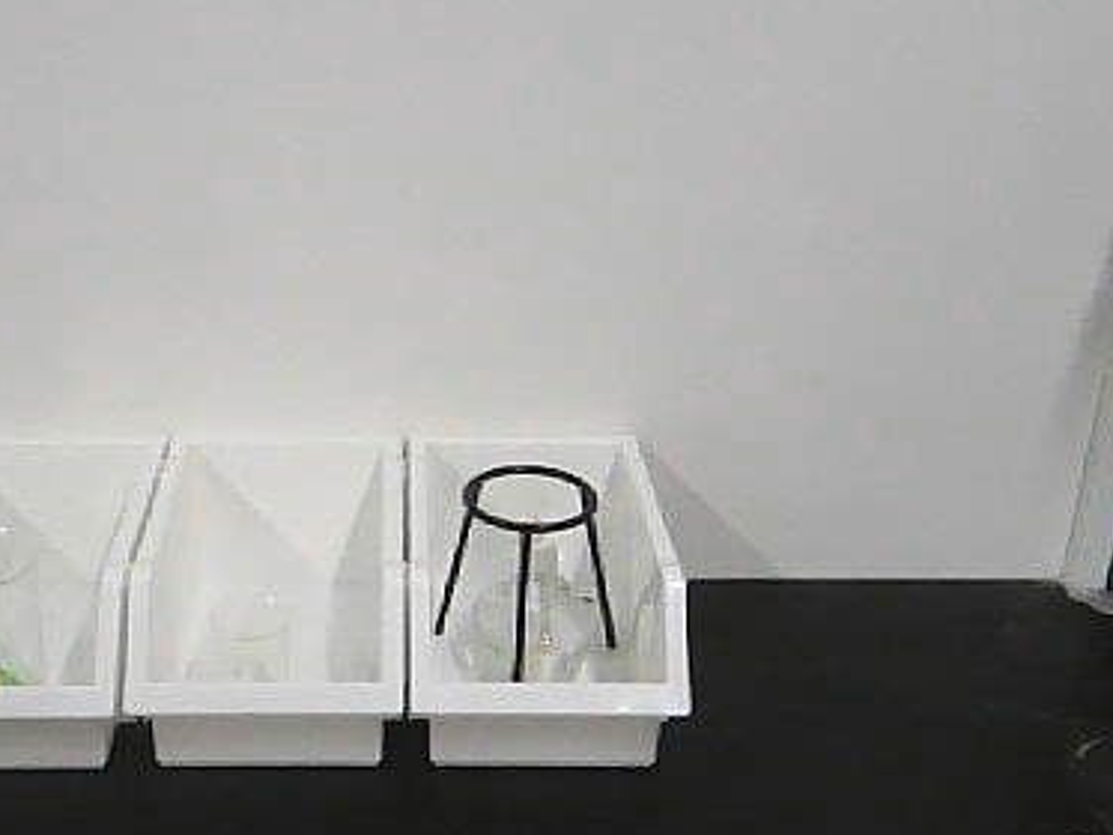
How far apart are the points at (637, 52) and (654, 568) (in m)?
0.312
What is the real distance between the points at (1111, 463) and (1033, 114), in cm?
24.5
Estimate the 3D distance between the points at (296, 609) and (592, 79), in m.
0.400
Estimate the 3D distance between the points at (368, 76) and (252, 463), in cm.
26.6
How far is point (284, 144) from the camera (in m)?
0.913
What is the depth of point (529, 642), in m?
0.914
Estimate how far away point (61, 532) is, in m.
1.005
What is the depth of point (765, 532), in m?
1.015
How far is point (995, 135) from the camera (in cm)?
91.7
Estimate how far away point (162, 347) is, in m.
0.963
